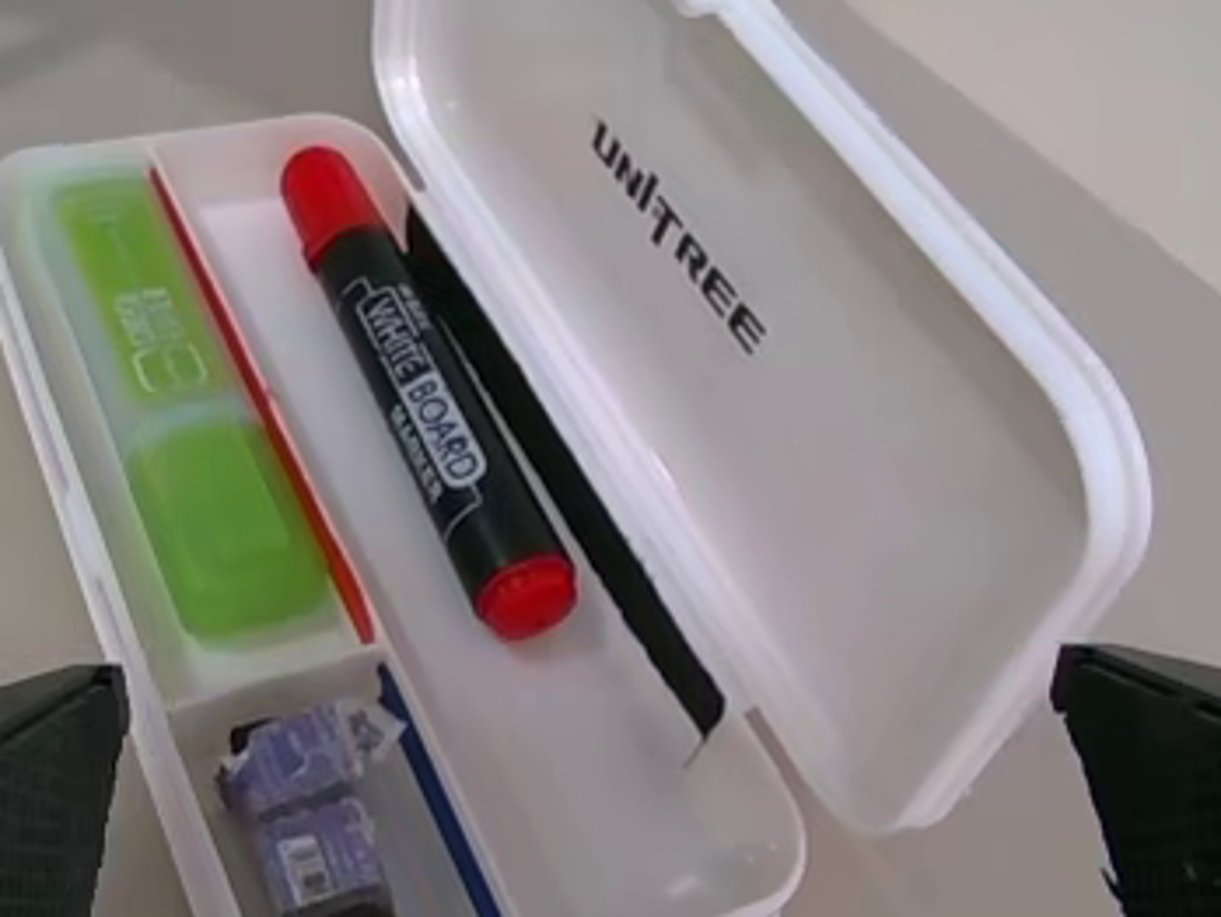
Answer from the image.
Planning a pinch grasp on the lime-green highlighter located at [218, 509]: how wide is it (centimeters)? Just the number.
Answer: 2
